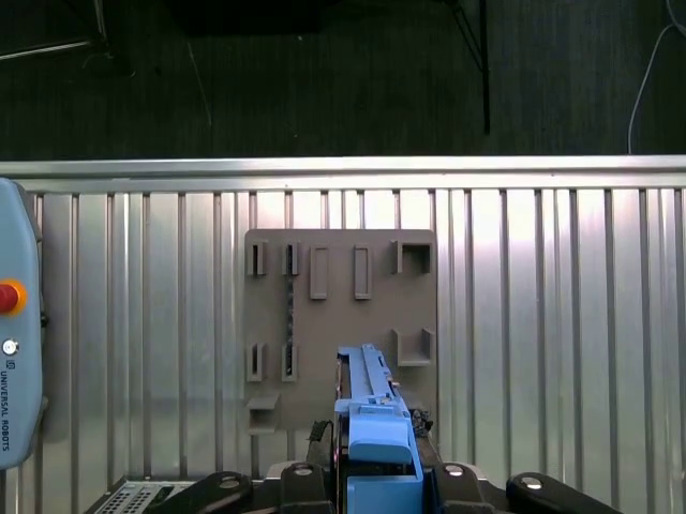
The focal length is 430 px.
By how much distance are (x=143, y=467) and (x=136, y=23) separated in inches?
52.63

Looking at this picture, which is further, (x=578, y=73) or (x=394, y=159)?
(x=578, y=73)

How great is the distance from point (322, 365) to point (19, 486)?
1.166 feet

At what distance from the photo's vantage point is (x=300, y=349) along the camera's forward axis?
1.488 ft

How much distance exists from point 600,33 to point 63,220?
1536 mm

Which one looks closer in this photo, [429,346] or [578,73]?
[429,346]

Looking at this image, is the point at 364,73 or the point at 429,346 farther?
the point at 364,73

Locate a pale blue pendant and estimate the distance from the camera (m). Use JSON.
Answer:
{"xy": [16, 343], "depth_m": 0.418}

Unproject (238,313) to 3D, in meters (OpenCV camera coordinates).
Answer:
(-0.114, 0.056, 0.463)

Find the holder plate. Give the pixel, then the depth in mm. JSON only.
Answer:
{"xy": [341, 322], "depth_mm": 454}

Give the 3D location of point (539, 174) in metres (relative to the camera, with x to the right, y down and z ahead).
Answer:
(0.219, -0.098, 0.469)

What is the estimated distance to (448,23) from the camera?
1288mm

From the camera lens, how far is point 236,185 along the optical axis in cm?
46.5

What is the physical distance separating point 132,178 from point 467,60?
1.15 meters

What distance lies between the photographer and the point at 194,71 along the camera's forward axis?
1285 millimetres

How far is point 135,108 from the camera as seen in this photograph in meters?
1.28

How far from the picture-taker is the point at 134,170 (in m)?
0.46

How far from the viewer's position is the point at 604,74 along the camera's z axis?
129.3 cm

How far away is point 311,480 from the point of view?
10.6 centimetres
